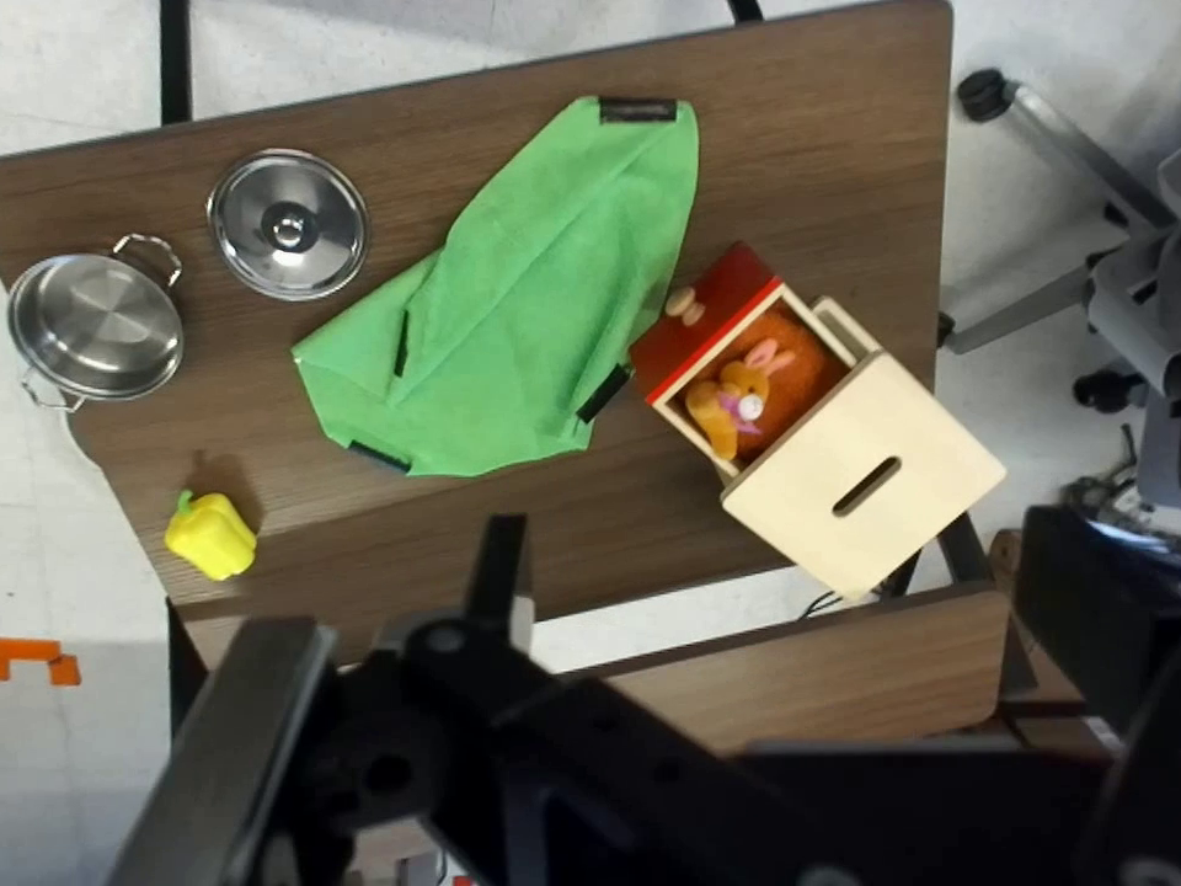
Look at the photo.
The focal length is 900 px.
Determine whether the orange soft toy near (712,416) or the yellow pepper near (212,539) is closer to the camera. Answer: orange soft toy
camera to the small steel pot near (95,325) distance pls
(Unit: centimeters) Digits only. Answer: 59.1
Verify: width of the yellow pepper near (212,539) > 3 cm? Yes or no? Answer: yes
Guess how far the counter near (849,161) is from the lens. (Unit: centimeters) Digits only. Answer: 61.0
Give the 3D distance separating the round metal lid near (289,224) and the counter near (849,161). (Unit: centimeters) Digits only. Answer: 37.1
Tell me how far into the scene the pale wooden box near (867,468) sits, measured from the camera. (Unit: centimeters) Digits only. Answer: 56.3
